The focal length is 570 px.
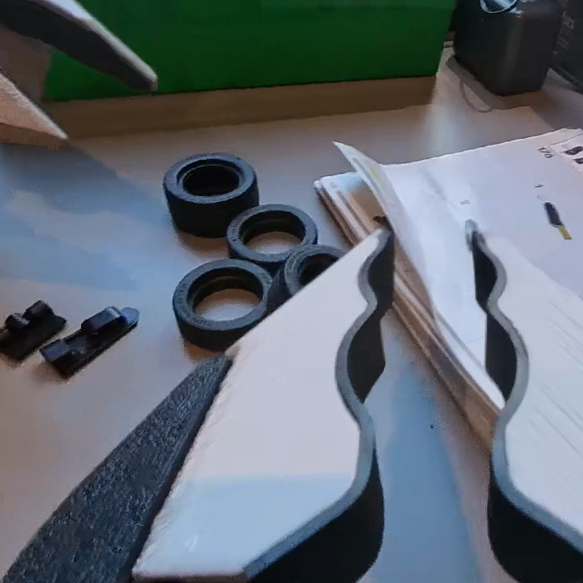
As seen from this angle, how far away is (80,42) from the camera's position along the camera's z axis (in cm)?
21.3

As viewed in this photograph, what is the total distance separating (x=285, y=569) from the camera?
66mm

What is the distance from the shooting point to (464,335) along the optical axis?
22.2 centimetres

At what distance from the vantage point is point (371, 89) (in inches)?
15.85

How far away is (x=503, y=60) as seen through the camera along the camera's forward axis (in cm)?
37.6

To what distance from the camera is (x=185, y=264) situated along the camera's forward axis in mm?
292

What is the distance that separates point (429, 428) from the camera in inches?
8.74

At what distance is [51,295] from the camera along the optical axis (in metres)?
0.284

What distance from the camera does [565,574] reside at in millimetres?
62
